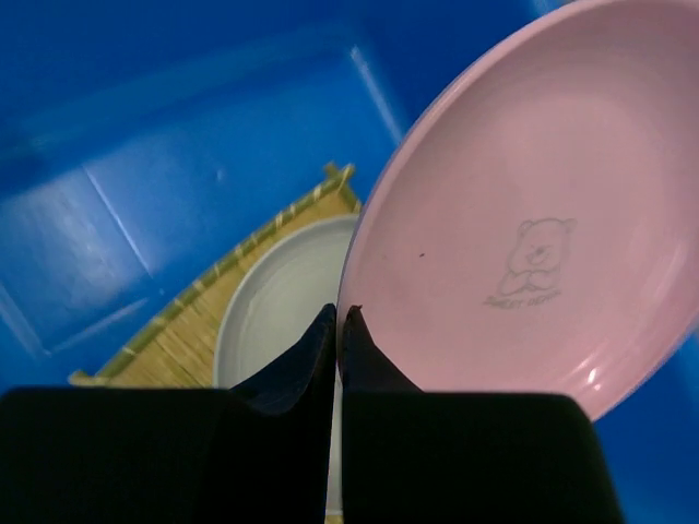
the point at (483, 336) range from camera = 19 centimetres.
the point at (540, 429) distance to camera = 3 centimetres.
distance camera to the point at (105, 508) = 3 centimetres.
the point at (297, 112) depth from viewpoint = 32 centimetres.
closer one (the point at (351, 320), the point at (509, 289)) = The point at (351, 320).
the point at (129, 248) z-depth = 26 centimetres.
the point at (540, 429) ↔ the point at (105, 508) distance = 3 centimetres.
